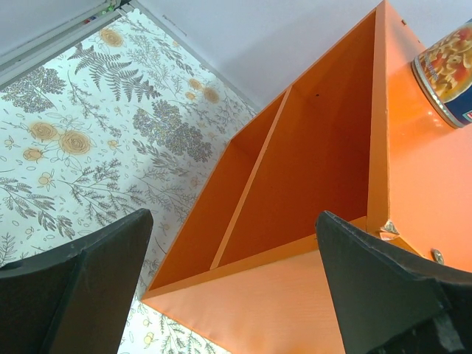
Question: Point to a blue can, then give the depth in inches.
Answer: (450, 67), 9.6 in

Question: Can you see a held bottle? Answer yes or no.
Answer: no

